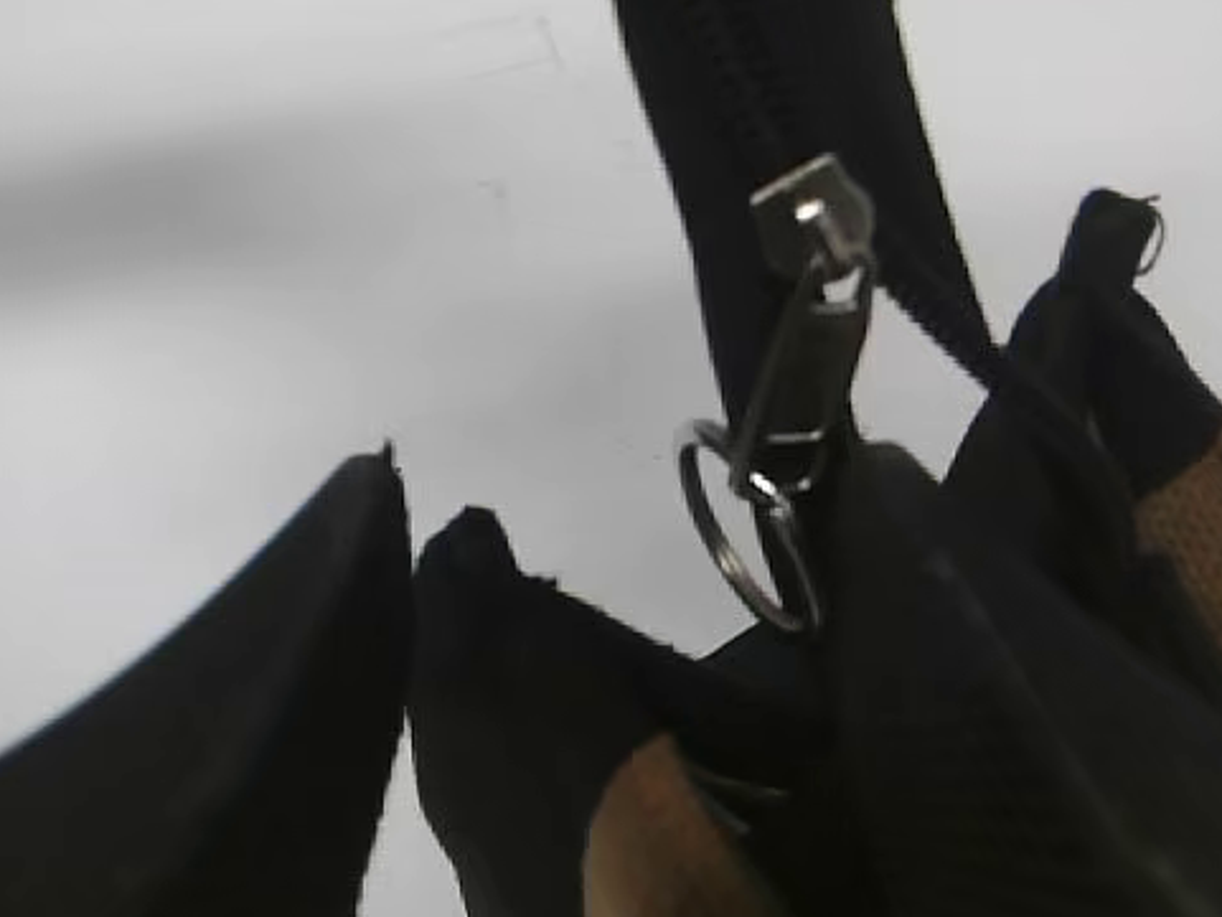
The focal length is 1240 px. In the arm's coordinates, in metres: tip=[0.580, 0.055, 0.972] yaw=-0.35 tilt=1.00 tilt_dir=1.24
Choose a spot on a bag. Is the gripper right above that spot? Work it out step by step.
Bag: pixel (1086, 689)
Where the gripper would land: (640, 877)
Gap right in the image ≈ 0.030 m
Gap up in the image ≈ -0.023 m (as if seen from straight overhead; perspective puts the point's pixel above the landing spot)
Image right, in the arm's axes = (cos(yaw), sin(yaw)) = (cos(-0.35), sin(-0.35)) = (0.939, -0.343)
Image up, in the arm's axes = (-sin(yaw), cos(yaw)) = (0.343, 0.939)
Move = gap right · image right + gap up · image up = 0.030 · (0.939, -0.343) + (-0.023) · (0.343, 0.939) = (0.020, -0.032) m
Goal = tip + move = (0.580, 0.055) + (0.020, -0.032) = (0.600, 0.023) m
Length of the move = √(0.020² + (-0.032)²) = 0.038 m
Lined up (within 0.02 m)? 0.038 ≥ 0.02, so no
